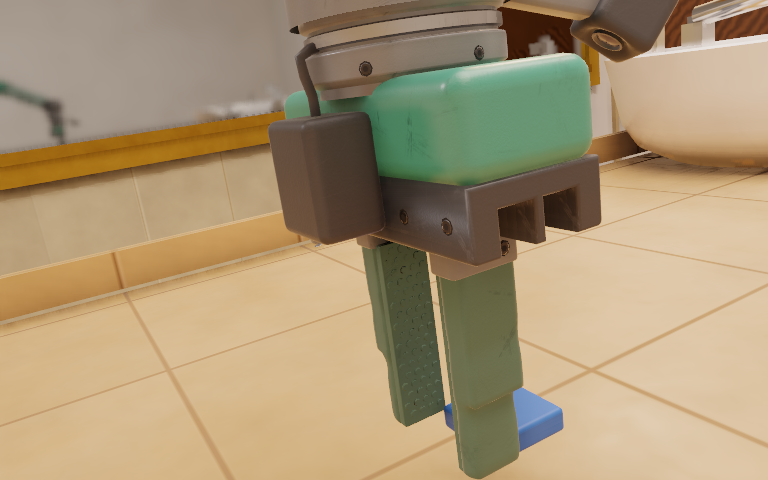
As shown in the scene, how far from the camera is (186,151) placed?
1691mm

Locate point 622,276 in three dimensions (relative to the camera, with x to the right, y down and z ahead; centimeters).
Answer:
(19.0, 2.9, 48.0)

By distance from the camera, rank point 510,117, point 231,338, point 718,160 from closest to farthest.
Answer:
1. point 510,117
2. point 231,338
3. point 718,160

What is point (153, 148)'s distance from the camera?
164.6 cm

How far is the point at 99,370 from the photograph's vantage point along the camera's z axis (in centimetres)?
44.0

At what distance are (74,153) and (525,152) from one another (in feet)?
5.363

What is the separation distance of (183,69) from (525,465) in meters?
1.637

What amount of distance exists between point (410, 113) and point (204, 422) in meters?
0.262

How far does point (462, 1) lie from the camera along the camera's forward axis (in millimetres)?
162

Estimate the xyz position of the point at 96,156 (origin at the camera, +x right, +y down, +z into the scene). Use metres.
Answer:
(-0.754, -0.219, 1.580)

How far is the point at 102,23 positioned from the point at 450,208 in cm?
168.4

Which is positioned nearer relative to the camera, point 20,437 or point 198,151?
point 20,437

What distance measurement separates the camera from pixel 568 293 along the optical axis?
0.461 m

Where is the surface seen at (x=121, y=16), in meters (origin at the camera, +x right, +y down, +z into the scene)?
(-0.687, -0.585, 1.576)

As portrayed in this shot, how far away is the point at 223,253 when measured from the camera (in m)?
0.670

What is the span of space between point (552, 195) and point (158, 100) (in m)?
1.667

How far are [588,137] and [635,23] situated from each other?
67 mm

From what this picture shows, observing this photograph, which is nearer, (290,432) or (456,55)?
(456,55)

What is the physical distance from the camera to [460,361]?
0.188 metres

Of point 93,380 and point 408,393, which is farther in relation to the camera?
point 93,380

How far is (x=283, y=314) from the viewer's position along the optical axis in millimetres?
501

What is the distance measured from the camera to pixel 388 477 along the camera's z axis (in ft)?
0.907

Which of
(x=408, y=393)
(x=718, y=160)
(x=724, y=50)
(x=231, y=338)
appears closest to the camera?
(x=408, y=393)
